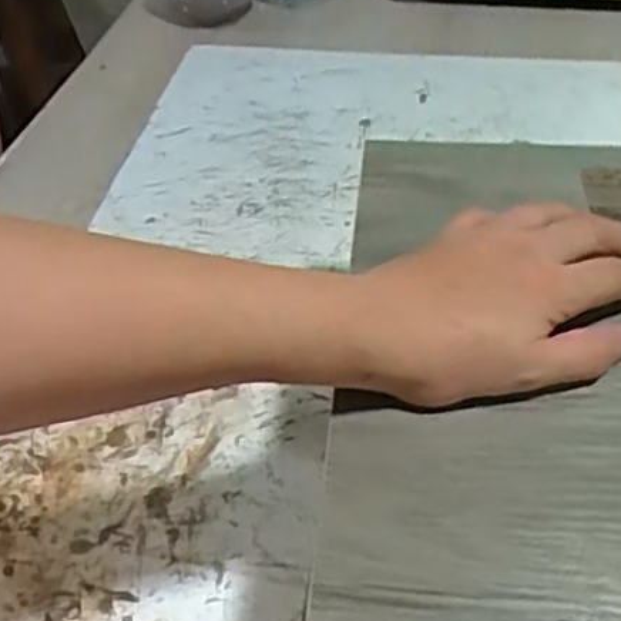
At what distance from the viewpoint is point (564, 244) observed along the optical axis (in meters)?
0.352

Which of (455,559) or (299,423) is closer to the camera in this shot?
(455,559)

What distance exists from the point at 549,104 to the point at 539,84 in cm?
2.4

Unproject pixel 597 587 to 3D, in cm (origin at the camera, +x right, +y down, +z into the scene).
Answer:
(9.4, 9.1, 27.6)

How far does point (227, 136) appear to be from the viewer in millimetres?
728

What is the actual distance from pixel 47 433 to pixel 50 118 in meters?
0.509

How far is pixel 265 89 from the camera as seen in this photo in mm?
773

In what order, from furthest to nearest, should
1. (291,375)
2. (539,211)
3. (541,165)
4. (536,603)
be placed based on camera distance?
1. (541,165)
2. (539,211)
3. (291,375)
4. (536,603)

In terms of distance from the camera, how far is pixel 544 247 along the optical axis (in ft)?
1.140

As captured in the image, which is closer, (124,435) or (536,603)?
(536,603)

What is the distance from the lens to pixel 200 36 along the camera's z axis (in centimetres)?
91.0

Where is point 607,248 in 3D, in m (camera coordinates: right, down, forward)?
(0.130, -0.027, 0.361)

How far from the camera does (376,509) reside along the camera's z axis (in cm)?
29.7

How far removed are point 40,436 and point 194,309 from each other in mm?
262

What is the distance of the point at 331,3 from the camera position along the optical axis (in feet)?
2.851

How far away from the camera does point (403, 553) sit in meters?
0.287

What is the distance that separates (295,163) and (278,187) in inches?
1.26

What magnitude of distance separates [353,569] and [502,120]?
0.553m

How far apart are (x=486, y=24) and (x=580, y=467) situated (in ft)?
2.120

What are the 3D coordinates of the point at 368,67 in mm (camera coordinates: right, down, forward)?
(55, -231, 775)

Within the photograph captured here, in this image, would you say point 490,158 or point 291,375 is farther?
point 490,158

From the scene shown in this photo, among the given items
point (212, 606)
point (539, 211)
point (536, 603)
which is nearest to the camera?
point (536, 603)

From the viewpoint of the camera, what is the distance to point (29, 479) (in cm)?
47.0
